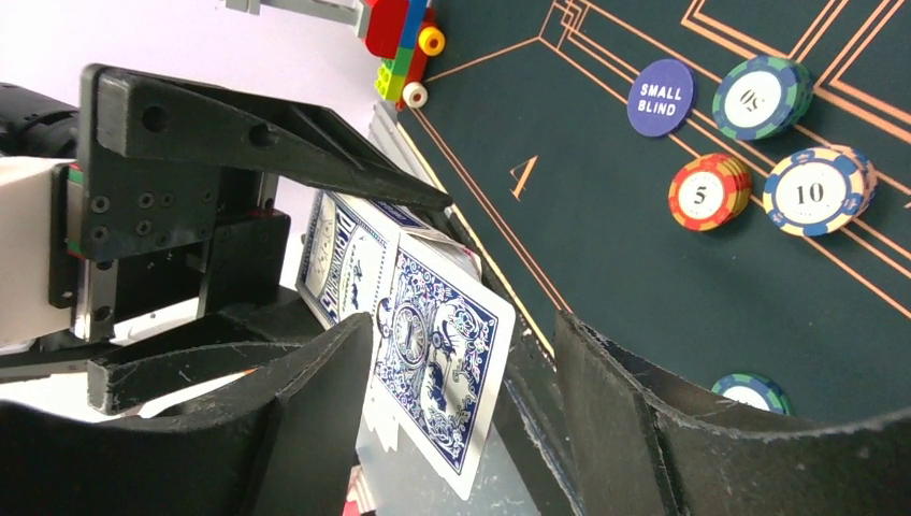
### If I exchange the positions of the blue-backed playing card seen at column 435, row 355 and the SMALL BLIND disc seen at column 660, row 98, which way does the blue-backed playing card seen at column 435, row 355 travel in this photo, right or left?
right

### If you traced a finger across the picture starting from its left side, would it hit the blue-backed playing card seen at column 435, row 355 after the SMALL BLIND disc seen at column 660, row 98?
no

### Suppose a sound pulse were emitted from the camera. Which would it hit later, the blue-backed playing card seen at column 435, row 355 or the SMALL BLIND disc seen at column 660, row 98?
the SMALL BLIND disc

